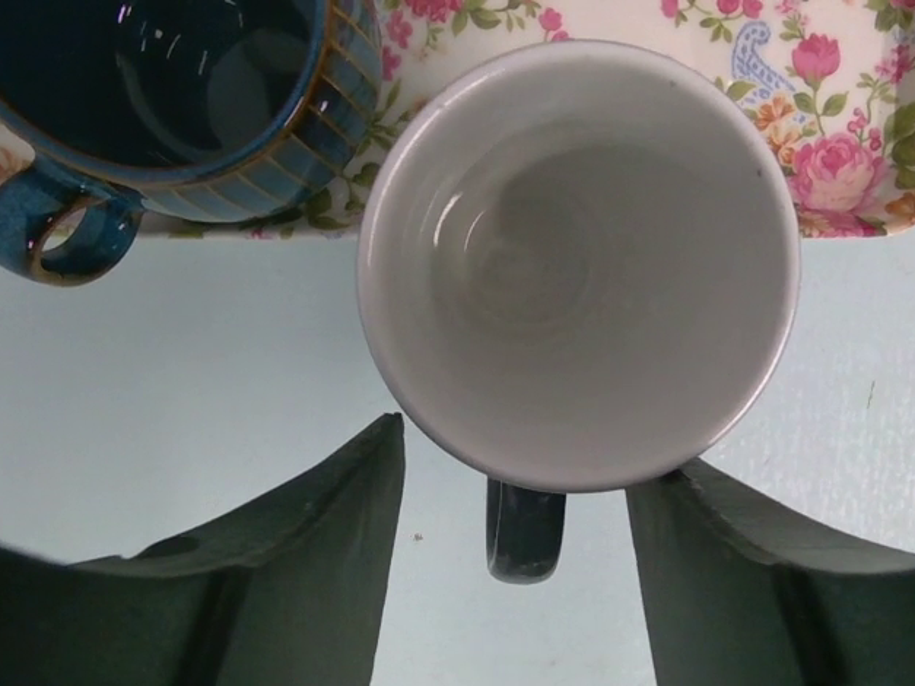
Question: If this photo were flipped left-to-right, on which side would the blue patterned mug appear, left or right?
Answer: Right.

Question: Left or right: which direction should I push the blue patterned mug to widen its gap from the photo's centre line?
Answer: Left.

